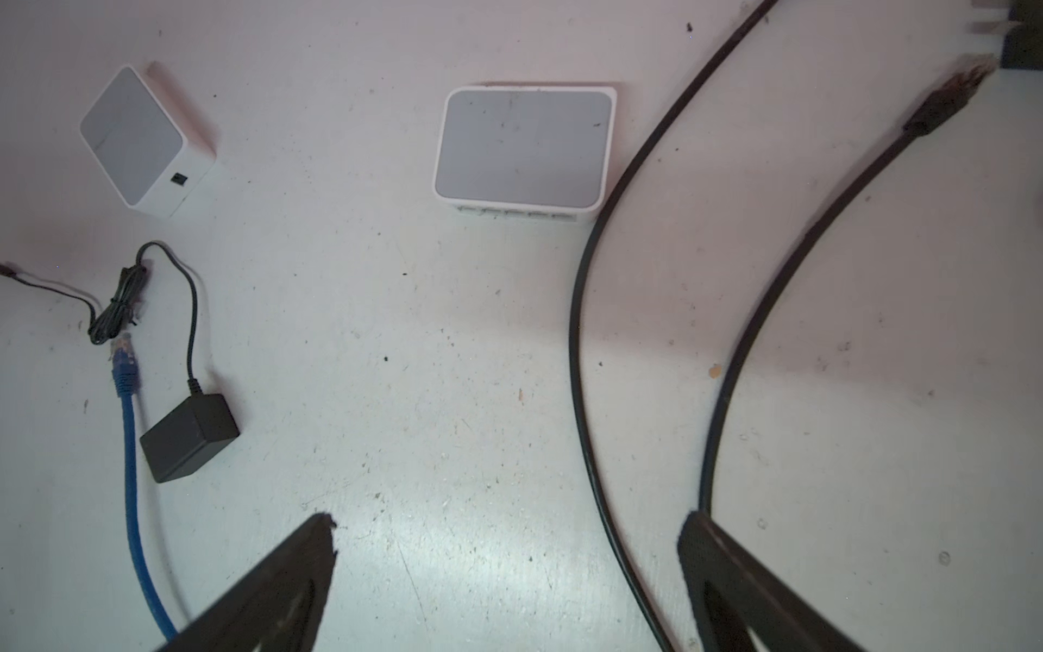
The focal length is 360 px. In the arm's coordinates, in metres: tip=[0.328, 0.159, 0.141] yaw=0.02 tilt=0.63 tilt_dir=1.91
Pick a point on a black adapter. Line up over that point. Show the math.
Black adapter: at (190, 436)
Going straight down, the gripper lands at: (544, 444)
Offset right in the picture ~ -0.232 m
Offset up in the picture ~ 0.003 m
Picture right, in the arm's axes = (cos(yaw), sin(yaw)) = (cos(0.02), sin(0.02)) = (1.000, 0.020)
Picture up, in the arm's axes = (-sin(yaw), cos(yaw)) = (-0.020, 1.000)
Move = offset right * picture right + offset up * picture up = -0.232 * (1.000, 0.020) + 0.003 * (-0.020, 1.000) = (-0.232, -0.002) m
Target = tip + move = (0.328, 0.159) + (-0.232, -0.002) = (0.096, 0.157) m
Distance to move = sqrt((-0.232)**2 + (-0.002)**2) = 0.232 m
Lined up to begin with (within 0.02 m)? 0.232 >= 0.02, so no
